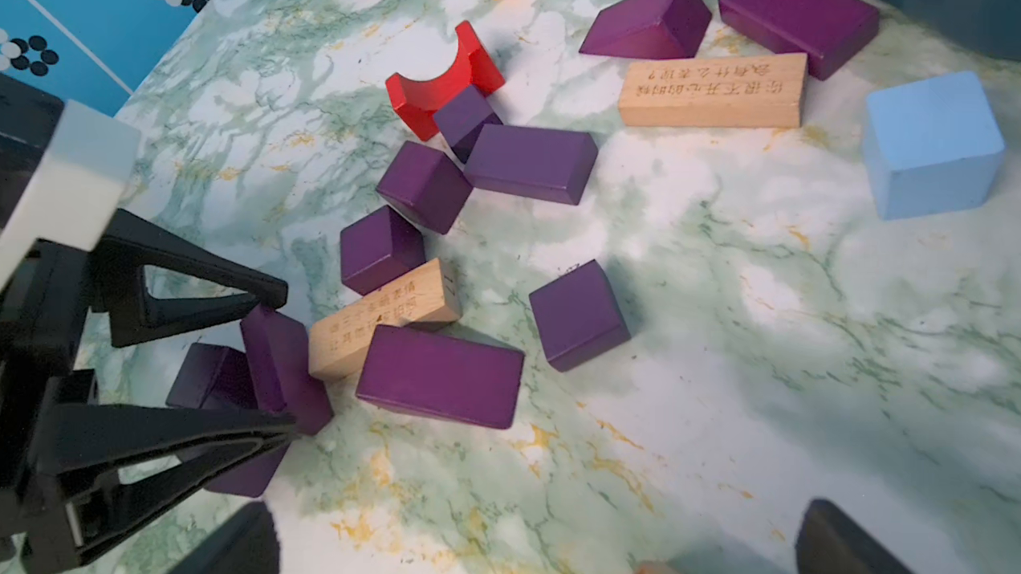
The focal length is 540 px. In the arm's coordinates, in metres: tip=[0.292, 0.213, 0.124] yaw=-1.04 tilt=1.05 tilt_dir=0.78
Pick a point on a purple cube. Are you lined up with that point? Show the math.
Purple cube: pixel (783, 9)
Where the gripper would land if lowered straight down: (654, 551)
Offset right in the image ≈ 0.084 m
Offset up in the image ≈ 0.196 m
Image right, in the arm's axes = (cos(yaw), sin(yaw)) = (cos(-1.04), sin(-1.04)) = (0.506, -0.862)
Image up, in the arm's axes = (-sin(yaw), cos(yaw)) = (0.862, 0.506)
Move = offset right · image right + offset up · image up = 0.084 · (0.506, -0.862) + 0.196 · (0.862, 0.506) = (0.211, 0.027) m
Goal = tip + move = (0.292, 0.213) + (0.211, 0.027) = (0.503, 0.240) m
Distance to move = √(0.211² + 0.027²) = 0.213 m
Lined up (within 0.02 m)? 0.213 ≥ 0.02, so no
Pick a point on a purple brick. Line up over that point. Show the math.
Purple brick: pixel (441, 377)
Where the gripper would land if lowered straight down: (654, 551)
Offset right in the image ≈ -0.082 m
Offset up in the image ≈ 0.061 m
Image right, in the arm's axes = (cos(yaw), sin(yaw)) = (cos(-1.04), sin(-1.04)) = (0.506, -0.862)
Image up, in the arm's axes = (-sin(yaw), cos(yaw)) = (0.862, 0.506)
Move = offset right · image right + offset up · image up = -0.082 · (0.506, -0.862) + 0.061 · (0.862, 0.506) = (0.011, 0.102) m
Goal = tip + move = (0.292, 0.213) + (0.011, 0.102) = (0.303, 0.315) m
Distance to move = √(0.011² + 0.102²) = 0.103 m
Lined up before the move (within 0.02 m)? 0.103 ≥ 0.02, so no
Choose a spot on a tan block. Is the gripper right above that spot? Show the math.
Tan block: pixel (697, 92)
Where the gripper would land if lowered straight down: (654, 551)
Offset right in the image ≈ 0.042 m
Offset up in the image ≈ 0.164 m
Image right, in the arm's axes = (cos(yaw), sin(yaw)) = (cos(-1.04), sin(-1.04)) = (0.506, -0.862)
Image up, in the arm's axes = (-sin(yaw), cos(yaw)) = (0.862, 0.506)
Move = offset right · image right + offset up · image up = 0.042 · (0.506, -0.862) + 0.164 · (0.862, 0.506) = (0.163, 0.047) m
Goal = tip + move = (0.292, 0.213) + (0.163, 0.047) = (0.455, 0.260) m
Distance to move = √(0.163² + 0.047²) = 0.170 m
Lined up (within 0.02 m)? 0.170 ≥ 0.02, so no
